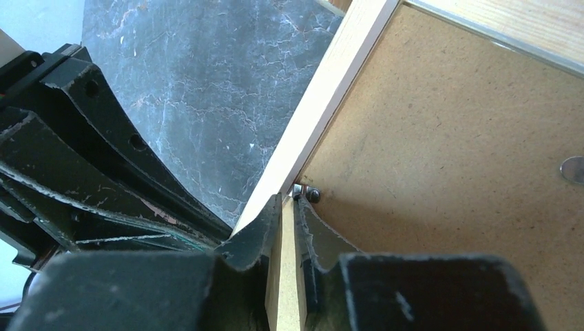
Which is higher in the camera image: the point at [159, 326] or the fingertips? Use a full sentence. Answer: In the camera image, the fingertips appear higher than the point at [159, 326].
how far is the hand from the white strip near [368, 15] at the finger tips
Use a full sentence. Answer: The white strip near [368, 15] lies roughly 0.09 m from the fingertips.
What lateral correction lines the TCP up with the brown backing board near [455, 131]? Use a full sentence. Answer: Laterally, the brown backing board near [455, 131] lies away from the gripper tips by 0.06 m to the right.
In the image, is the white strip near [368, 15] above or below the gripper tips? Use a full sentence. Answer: The white strip near [368, 15] appears above the gripper tips in the image.
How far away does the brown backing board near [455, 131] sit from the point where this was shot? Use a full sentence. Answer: Relative to the camera, the brown backing board near [455, 131] sits at a depth of 0.11 m.
